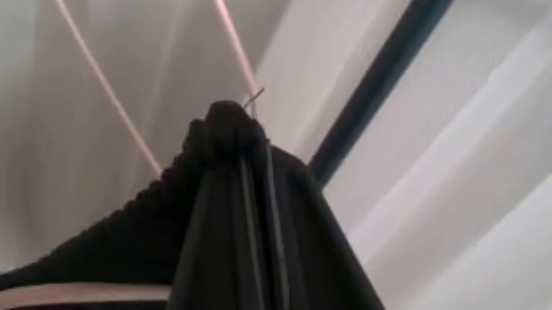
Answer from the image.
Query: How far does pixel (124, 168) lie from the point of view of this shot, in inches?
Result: Roughly 30.5 inches.
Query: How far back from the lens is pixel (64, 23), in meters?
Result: I'd estimate 0.616 meters.
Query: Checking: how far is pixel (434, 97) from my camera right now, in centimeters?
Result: That's 65.3 centimeters.
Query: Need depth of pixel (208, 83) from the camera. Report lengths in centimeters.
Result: Close to 66.0 centimeters.
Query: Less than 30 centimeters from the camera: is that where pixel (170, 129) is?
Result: Nope.
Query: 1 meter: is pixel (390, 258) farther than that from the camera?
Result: Nope.
